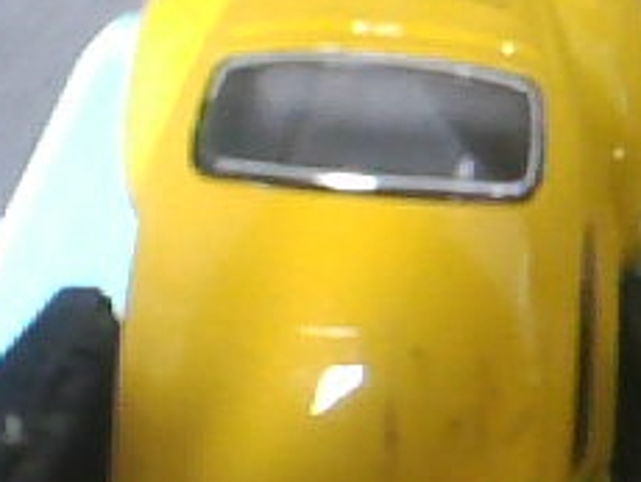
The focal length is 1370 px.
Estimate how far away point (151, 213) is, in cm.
9.7
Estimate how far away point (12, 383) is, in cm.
9.3
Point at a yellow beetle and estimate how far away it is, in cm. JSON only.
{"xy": [397, 121], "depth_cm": 9.5}
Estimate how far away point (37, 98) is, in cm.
44.9
